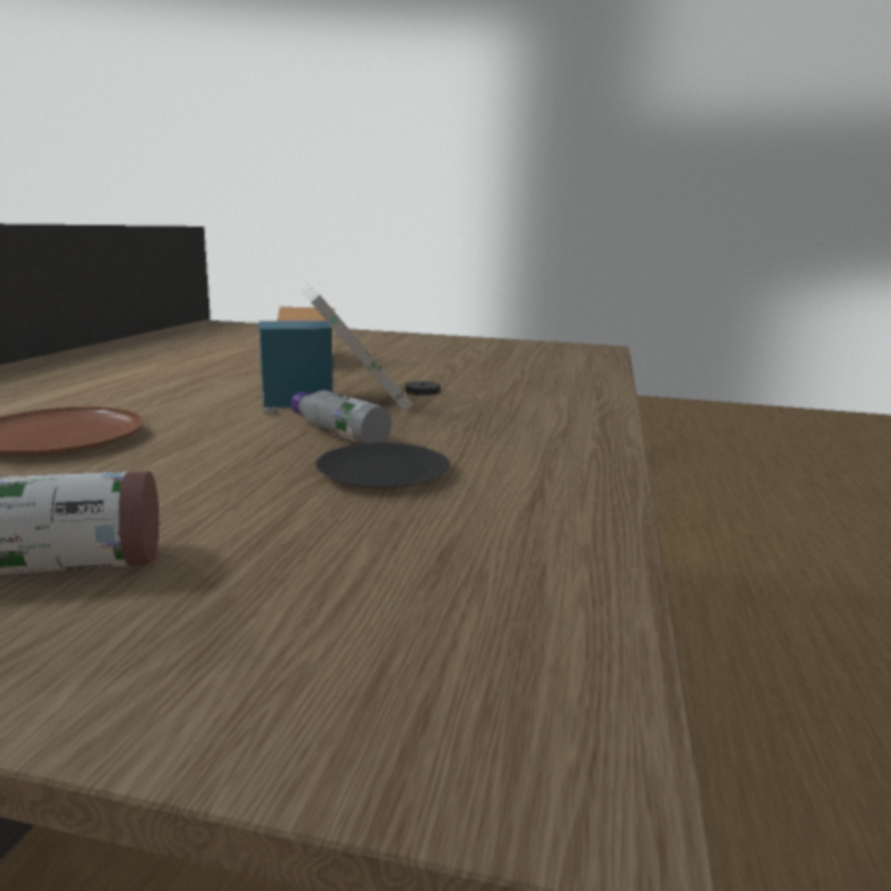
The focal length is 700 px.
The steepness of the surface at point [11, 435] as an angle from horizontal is 2°.
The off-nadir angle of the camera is 73°.
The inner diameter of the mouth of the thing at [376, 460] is 13.6 cm.
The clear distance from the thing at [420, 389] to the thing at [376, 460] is 28.4 cm.
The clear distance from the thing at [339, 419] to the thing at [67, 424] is 17.8 cm.
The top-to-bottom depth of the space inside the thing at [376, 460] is 0.9 cm.
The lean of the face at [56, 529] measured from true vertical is 15°.
